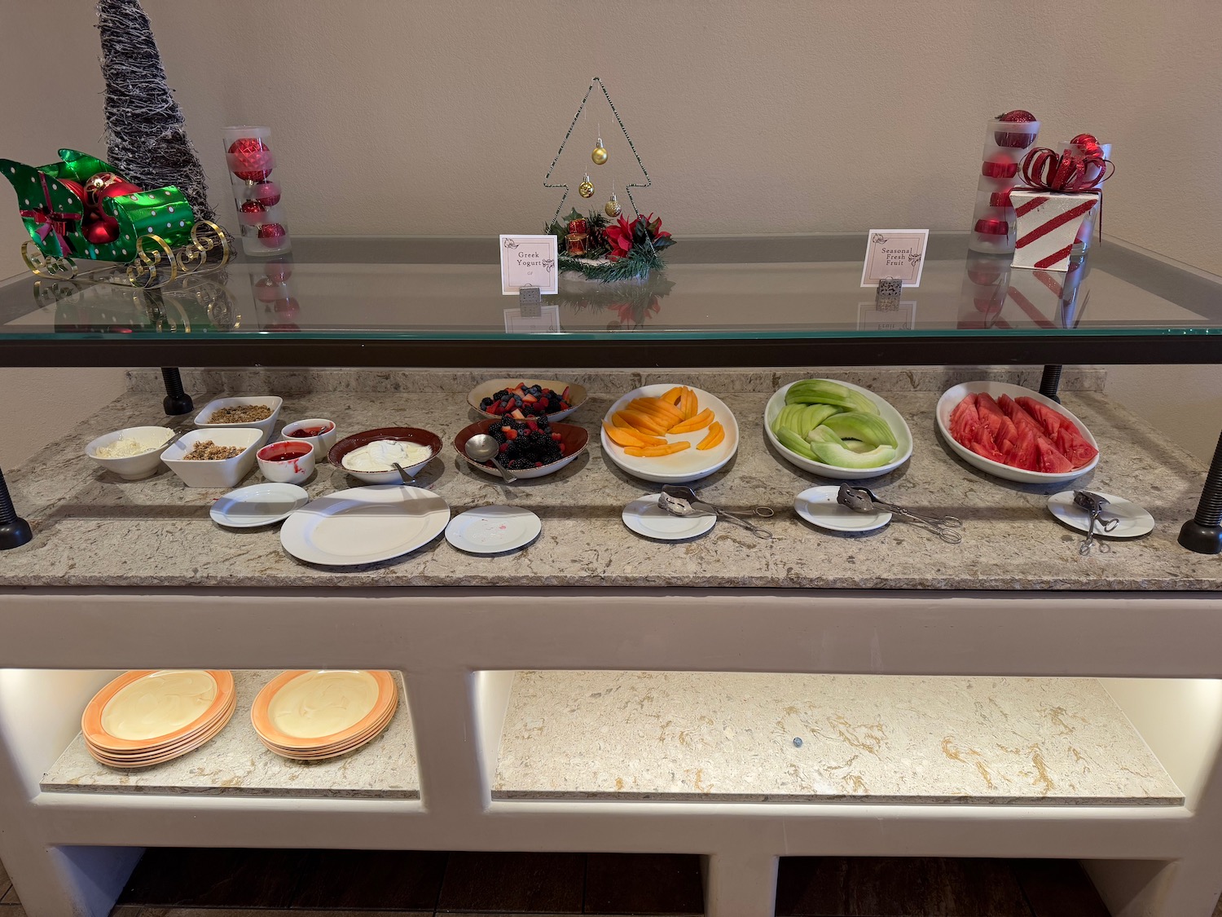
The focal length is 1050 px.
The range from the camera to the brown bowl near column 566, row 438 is 200.5 cm.
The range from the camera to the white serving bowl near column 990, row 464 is 190.1 cm.
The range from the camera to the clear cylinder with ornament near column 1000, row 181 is 192.4 cm.
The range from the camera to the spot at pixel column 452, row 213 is 222.5 cm.
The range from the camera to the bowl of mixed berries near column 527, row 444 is 191.7 cm.
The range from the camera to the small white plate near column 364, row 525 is 181.6 cm.
